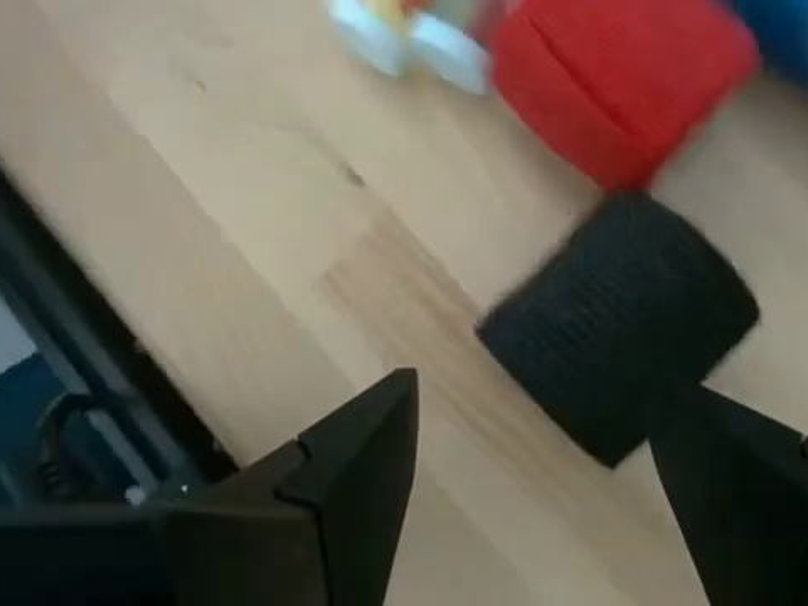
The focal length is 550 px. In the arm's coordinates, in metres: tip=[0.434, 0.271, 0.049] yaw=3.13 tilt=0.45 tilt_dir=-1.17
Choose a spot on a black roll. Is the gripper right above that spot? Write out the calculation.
Black roll: pixel (615, 329)
Spot straight below the gripper: (547, 386)
Offset right in the picture ≈ 0.016 m
Offset up in the picture ≈ 0.013 m
Picture right, in the arm's axes = (cos(yaw), sin(yaw)) = (cos(3.13), sin(3.13)) = (-1.000, 0.012)
Picture up, in the arm's axes = (-sin(yaw), cos(yaw)) = (-0.012, -1.000)
Move = offset right × picture right + offset up × picture up = 0.016 × (-1.000, 0.012) + 0.013 × (-0.012, -1.000) = (-0.016, -0.013) m
Goal = tip + move = (0.434, 0.271) + (-0.016, -0.013) = (0.418, 0.258) m
Distance to move = √((-0.016)² + (-0.013)²) = 0.021 m
Lined up (within 0.02 m)? 0.021 ≥ 0.02, so no
